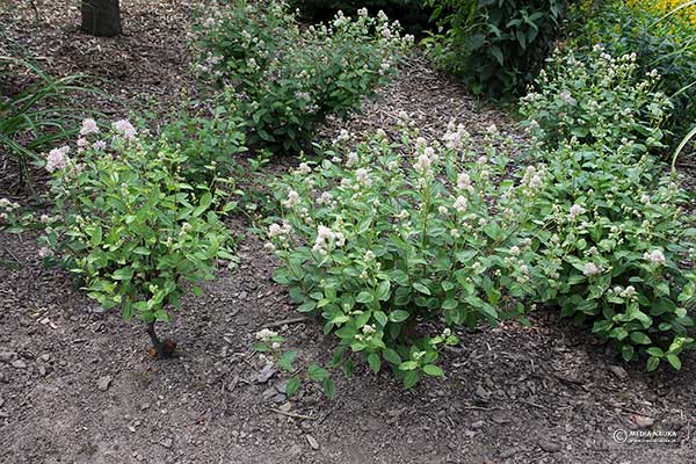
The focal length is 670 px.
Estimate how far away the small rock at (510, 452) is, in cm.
219.7
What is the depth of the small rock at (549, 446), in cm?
222.1
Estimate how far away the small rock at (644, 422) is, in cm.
233.0
